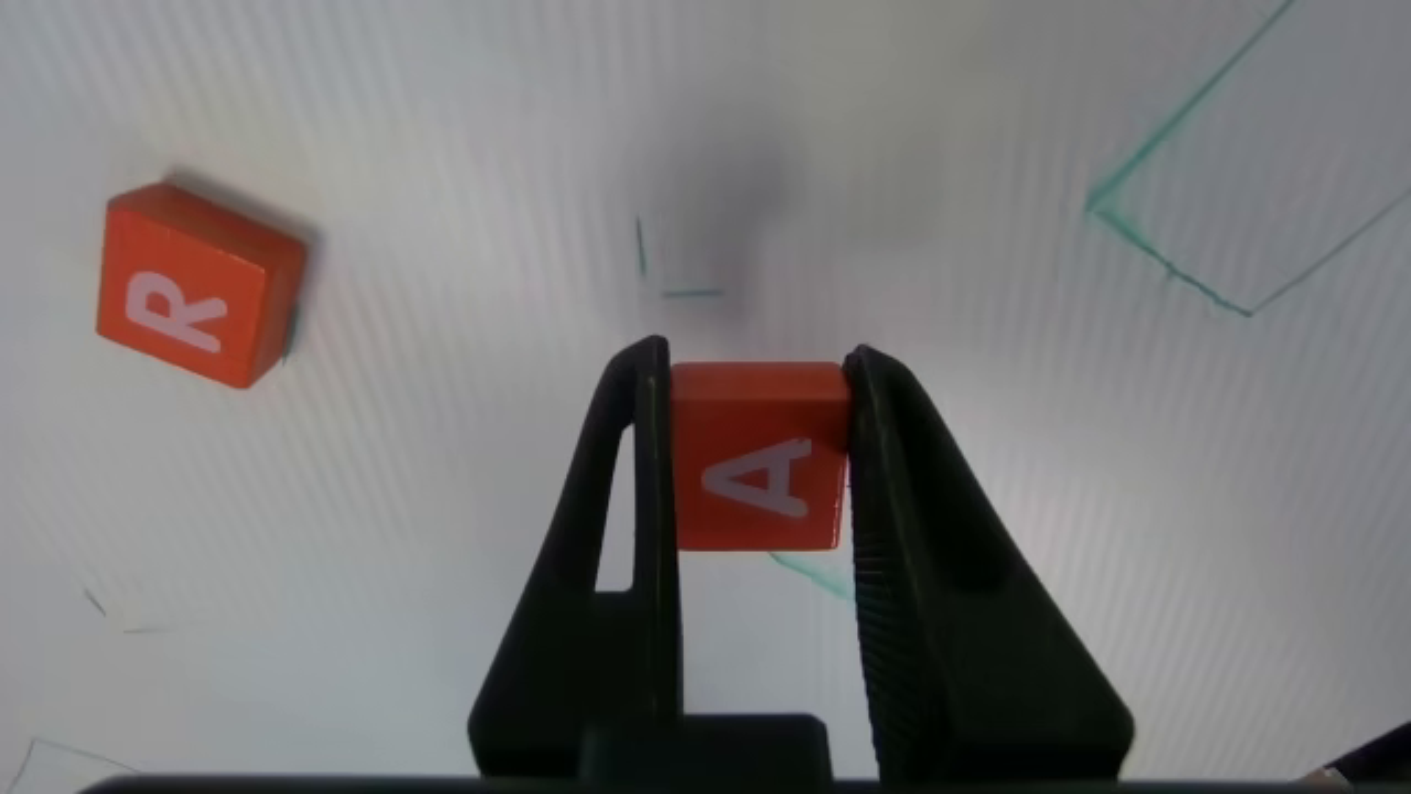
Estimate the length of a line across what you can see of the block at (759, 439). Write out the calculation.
Physical size ~ 3.2 cm
Edge pixels: (759, 362), (759, 550)
Size in the image = 550 - 362 = 188 px
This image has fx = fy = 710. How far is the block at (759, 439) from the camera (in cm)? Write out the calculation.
Distance = focal length * physical size / size in the image = 710 * 3.2 / 188 = 12.1 cm
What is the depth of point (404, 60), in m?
0.126
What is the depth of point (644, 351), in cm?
11.5
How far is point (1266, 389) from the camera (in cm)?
15.8
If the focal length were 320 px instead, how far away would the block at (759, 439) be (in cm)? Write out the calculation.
Distance = focal length * physical size / size in the image = 320 * 3.2 / 188 = 5.4 cm
